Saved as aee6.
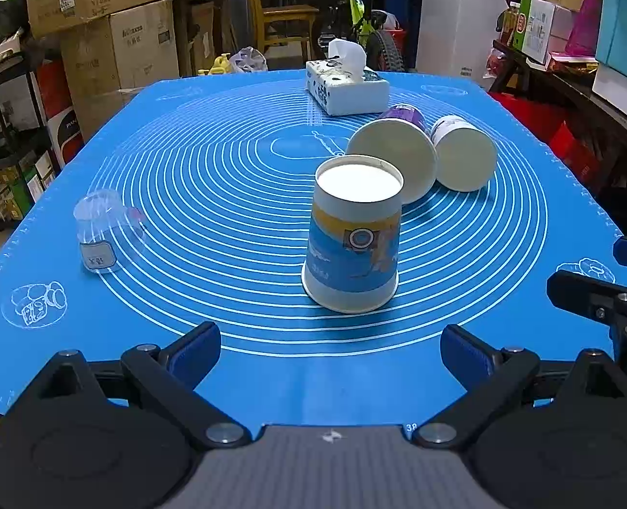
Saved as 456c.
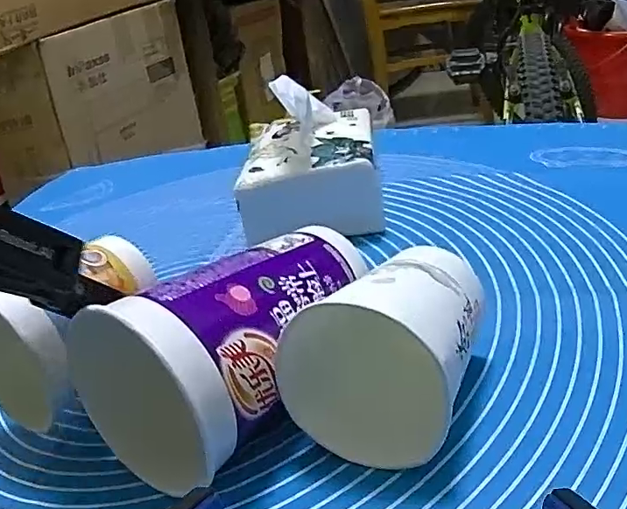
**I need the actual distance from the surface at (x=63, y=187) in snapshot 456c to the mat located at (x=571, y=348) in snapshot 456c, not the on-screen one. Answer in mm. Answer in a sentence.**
Between the surface at (x=63, y=187) in snapshot 456c and the mat located at (x=571, y=348) in snapshot 456c, the distance is 594 mm.

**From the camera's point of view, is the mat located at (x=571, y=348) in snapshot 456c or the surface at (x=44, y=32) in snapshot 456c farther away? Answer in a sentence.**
Of the surface at (x=44, y=32) in snapshot 456c and the mat located at (x=571, y=348) in snapshot 456c, the one farther from the camera is the surface at (x=44, y=32) in snapshot 456c.

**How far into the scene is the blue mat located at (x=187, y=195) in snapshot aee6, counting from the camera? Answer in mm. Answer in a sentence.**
Relative to the camera, the blue mat located at (x=187, y=195) in snapshot aee6 sits at a depth of 338 mm.

